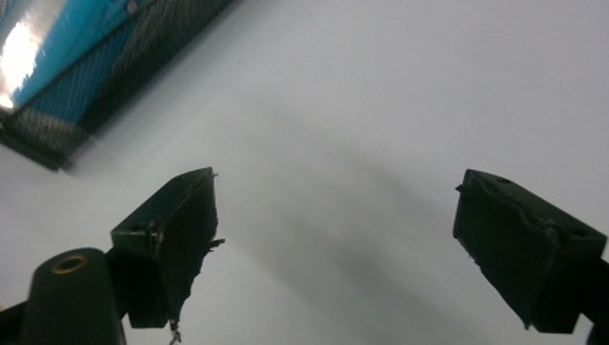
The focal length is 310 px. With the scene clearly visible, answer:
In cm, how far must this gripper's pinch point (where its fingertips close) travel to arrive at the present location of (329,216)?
9.2

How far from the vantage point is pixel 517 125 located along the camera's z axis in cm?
22.0

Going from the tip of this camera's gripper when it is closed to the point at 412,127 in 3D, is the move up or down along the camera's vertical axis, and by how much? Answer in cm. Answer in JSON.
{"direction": "up", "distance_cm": 3.9}

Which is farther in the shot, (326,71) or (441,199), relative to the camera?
(326,71)

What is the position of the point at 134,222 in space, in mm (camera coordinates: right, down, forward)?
(-36, 11, 67)

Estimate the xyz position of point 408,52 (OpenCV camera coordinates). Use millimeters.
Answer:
(85, -97, 253)

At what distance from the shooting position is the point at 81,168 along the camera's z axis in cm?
22.6

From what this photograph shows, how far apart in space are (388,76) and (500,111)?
85mm

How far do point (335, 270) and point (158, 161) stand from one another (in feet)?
0.48

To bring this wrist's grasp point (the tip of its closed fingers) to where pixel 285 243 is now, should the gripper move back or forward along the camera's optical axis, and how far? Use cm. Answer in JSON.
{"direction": "forward", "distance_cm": 8.3}

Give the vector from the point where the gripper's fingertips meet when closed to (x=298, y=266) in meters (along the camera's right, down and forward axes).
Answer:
(-0.012, 0.051, 0.077)

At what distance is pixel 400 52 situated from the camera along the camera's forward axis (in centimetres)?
25.4

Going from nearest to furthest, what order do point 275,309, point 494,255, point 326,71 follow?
1. point 494,255
2. point 275,309
3. point 326,71

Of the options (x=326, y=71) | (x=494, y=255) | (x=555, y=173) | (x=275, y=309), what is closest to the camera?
(x=494, y=255)

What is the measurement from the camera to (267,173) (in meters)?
0.22

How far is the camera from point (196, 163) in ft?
0.73

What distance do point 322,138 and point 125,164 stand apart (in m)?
0.14

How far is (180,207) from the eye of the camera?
0.242ft

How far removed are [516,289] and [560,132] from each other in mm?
202

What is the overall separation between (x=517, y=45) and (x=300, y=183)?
0.21 metres

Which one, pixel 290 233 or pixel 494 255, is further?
pixel 290 233

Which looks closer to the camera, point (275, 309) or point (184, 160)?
point (275, 309)

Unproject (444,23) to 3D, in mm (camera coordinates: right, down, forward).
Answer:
(120, -126, 264)

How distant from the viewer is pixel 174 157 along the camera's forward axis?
22.6 centimetres

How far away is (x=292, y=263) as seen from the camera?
0.625 feet

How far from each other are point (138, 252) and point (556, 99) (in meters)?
0.28

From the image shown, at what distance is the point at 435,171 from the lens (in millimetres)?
210
